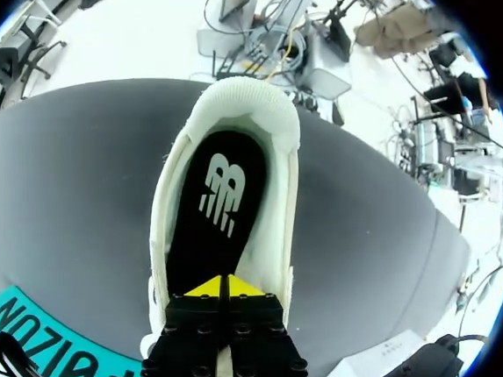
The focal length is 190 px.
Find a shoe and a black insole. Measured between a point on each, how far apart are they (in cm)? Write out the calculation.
Shoe: at (224, 205), depth ≈ 13.4 cm
Black insole: at (226, 170), depth ≈ 12.4 cm
Difference in the image plane ≈ 2.4 cm
Depth difference = 13.4 - 12.4 = 1.0 cm
Distance = √(difference in the image plane² + depth difference²) = √(2.4² + 1.0²) = 2.6 cm
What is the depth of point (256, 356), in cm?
5.1
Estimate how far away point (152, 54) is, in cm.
79.5
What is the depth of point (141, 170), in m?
0.170
